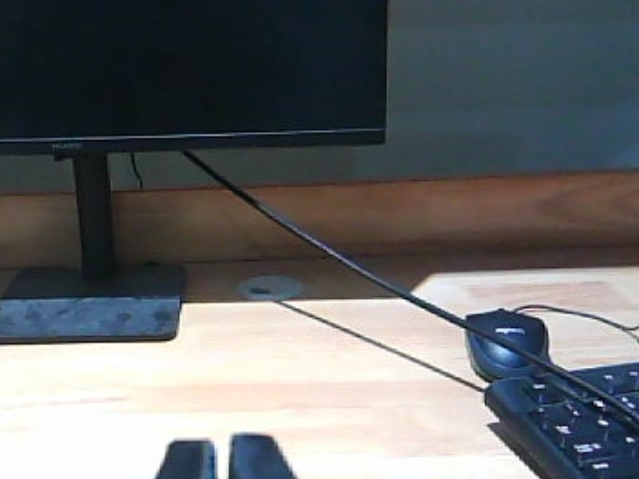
Taking depth into account, the spot at column 378, row 421 and the spot at column 215, row 60 are 13 inches apart.
The camera is separated from the spot at column 304, row 285 by 35 inches.
Relative to the camera, the spot at column 48, row 401 sits at a depth of 25 inches.
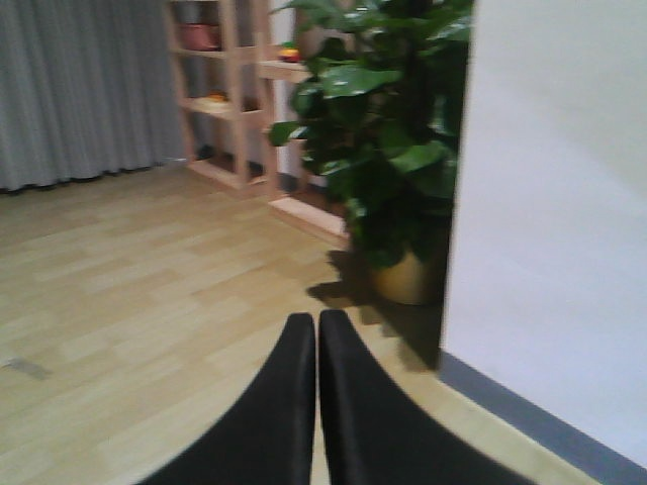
Taking depth into account, the potted plant at pixel column 395, row 151 and the grey curtain at pixel column 81, row 87 are 94 inches apart.
The camera is separated from the spot at column 588, row 411 by 39 inches.
Relative to the camera, the potted plant at pixel column 395, row 151 sits at a depth of 55 inches.
